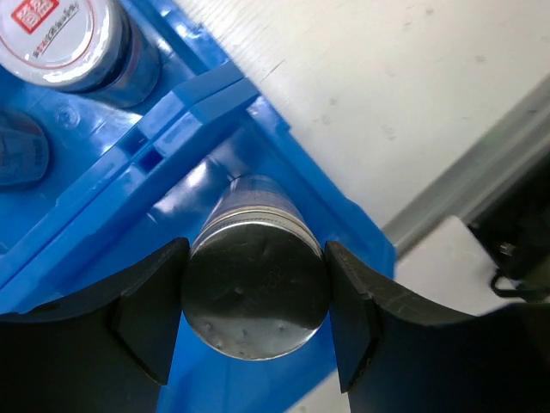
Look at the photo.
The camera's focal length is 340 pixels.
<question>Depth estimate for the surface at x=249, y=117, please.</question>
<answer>approximately 8.3 in</answer>
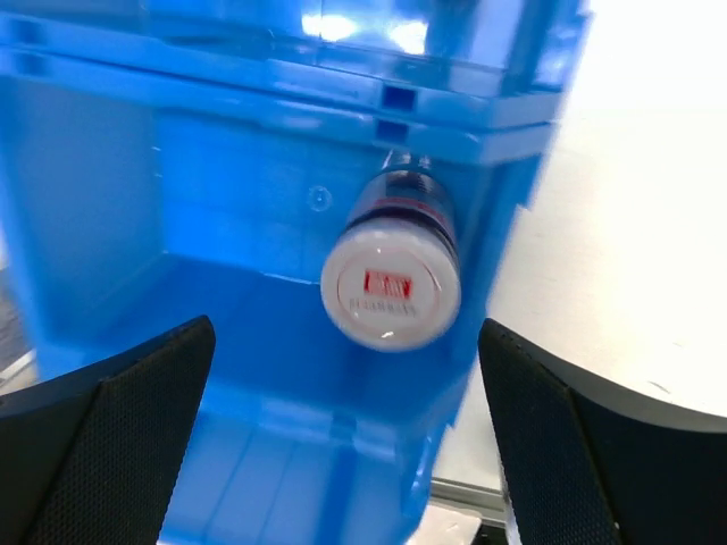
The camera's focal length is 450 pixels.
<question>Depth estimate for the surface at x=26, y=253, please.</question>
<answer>approximately 8.1 in</answer>
